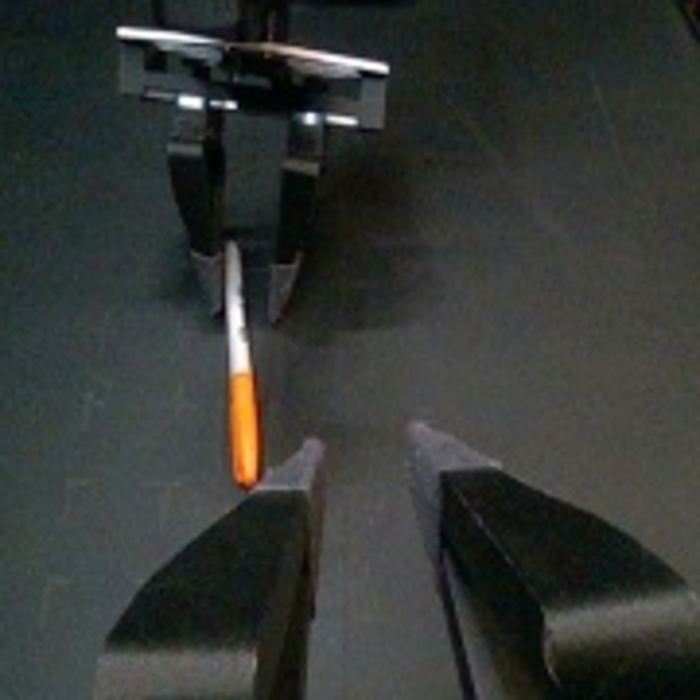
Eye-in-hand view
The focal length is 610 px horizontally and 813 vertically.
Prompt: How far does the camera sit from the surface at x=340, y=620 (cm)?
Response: 28.2

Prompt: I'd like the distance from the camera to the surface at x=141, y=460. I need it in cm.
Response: 32.2

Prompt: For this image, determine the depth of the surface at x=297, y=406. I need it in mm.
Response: 339

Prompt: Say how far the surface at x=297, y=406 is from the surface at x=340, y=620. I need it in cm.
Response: 9.4

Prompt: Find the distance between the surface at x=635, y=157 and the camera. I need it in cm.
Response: 44.8

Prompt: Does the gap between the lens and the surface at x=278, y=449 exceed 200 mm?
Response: yes

